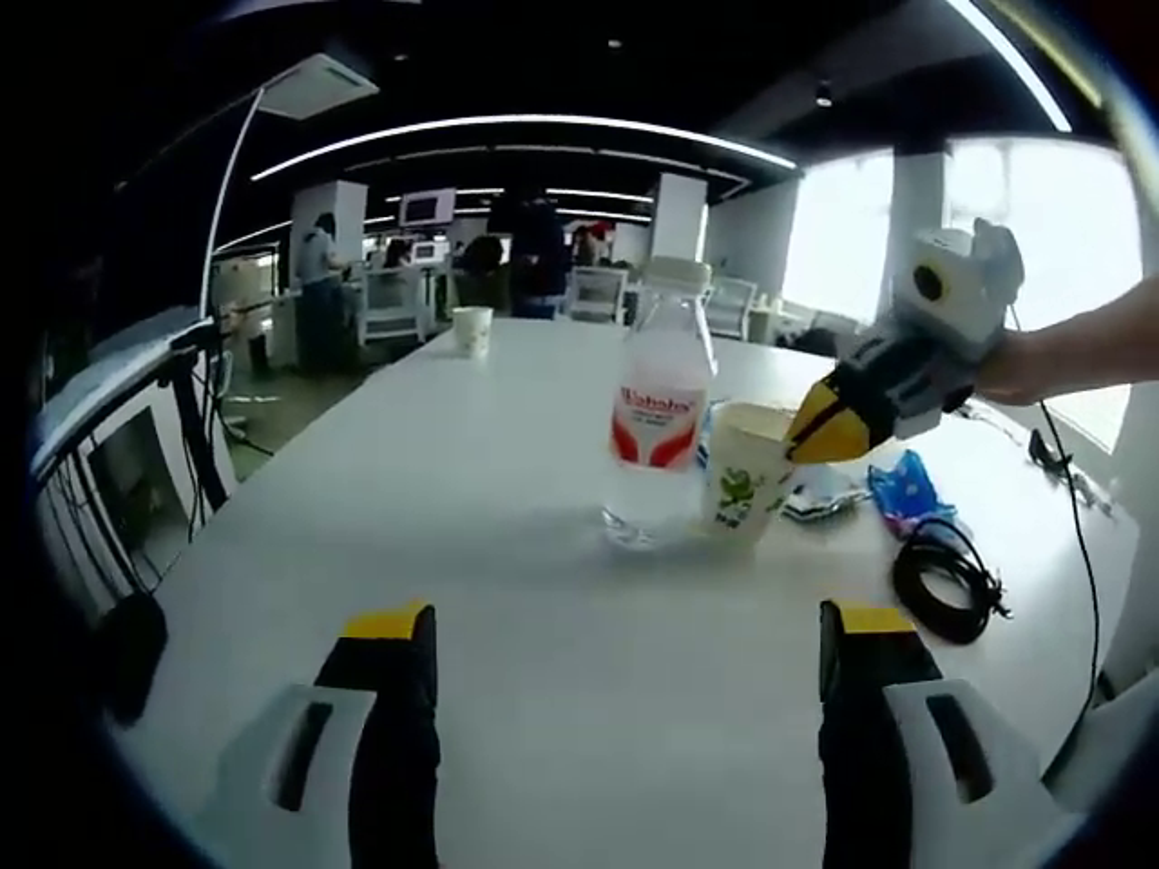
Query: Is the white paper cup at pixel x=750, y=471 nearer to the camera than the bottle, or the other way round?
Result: The bottle sits closer.
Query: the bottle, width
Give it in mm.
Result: It measures about 48 mm.
